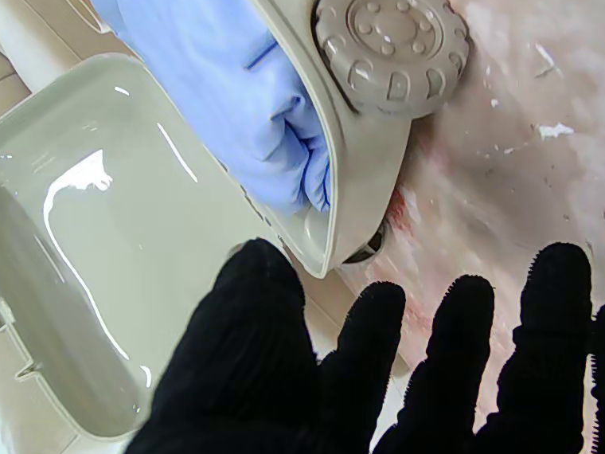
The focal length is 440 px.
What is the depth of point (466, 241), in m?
0.25
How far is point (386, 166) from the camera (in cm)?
20.3
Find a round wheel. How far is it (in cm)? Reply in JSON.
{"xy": [392, 44], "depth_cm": 15.3}
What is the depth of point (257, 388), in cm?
6.2
